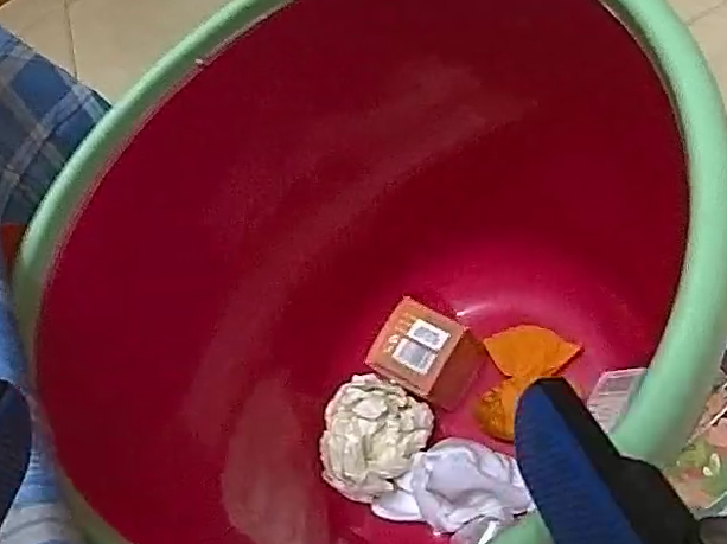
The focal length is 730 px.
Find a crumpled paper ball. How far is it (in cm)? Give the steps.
Pixel: (374, 428)
Opposite edges: (330, 487), (404, 388)
Size in pixels = √((404 − 330)² + (487 − 388)²) = 124 px
Real size ≈ 7.0 cm
Depth = focal length × real size ÷ size in pixels = 730 × 7.0 ÷ 124 = 41.2 cm
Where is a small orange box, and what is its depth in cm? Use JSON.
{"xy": [422, 345], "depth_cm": 38.9}
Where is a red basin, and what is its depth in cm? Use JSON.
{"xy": [682, 129], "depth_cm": 16.2}
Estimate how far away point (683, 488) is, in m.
0.327
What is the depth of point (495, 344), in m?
0.405
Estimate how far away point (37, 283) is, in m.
0.265
